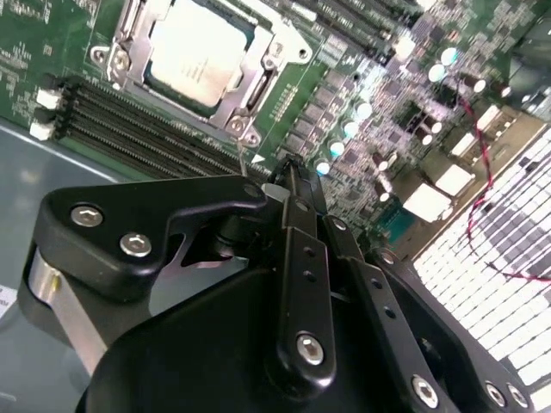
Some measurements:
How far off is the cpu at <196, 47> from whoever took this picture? 174 millimeters
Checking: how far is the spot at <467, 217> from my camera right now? 186 millimeters
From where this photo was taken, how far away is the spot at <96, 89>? 191 millimeters
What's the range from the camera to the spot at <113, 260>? 67 millimeters
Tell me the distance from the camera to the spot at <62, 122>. 191 millimeters
